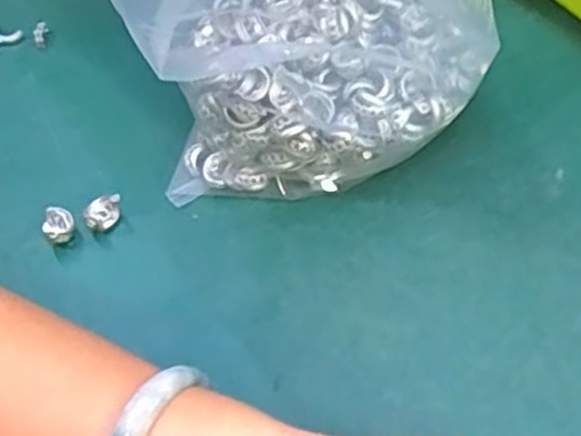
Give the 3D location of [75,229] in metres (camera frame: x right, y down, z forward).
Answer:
(-0.101, 0.006, 0.365)

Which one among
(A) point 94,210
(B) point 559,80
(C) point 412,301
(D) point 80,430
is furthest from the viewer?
(B) point 559,80

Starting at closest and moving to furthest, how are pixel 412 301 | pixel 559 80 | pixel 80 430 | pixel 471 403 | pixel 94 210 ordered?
pixel 80 430
pixel 471 403
pixel 412 301
pixel 94 210
pixel 559 80

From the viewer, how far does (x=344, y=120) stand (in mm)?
326

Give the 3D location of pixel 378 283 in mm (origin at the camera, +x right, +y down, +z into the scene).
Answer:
(39, 29, 337)

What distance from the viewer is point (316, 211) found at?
14.48 inches

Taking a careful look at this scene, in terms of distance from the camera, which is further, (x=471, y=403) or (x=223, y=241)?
(x=223, y=241)

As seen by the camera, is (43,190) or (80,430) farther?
(43,190)

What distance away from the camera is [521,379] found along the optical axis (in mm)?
305

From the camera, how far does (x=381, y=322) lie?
1.069 feet

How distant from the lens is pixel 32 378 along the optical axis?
9.68 inches

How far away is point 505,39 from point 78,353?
11.61 inches

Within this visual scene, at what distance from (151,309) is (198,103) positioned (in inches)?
3.89

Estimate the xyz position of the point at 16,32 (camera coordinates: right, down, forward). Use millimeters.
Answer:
(-161, -110, 457)

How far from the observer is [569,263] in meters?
0.34

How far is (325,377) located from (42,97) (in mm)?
230

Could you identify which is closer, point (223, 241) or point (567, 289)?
point (567, 289)

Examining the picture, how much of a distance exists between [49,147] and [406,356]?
21.6 cm

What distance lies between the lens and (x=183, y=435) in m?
0.23

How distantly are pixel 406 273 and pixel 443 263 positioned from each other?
0.70 inches

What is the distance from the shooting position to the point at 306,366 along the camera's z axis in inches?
12.51

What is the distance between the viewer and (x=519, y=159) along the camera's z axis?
0.38m

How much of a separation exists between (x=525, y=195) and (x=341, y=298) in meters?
0.11
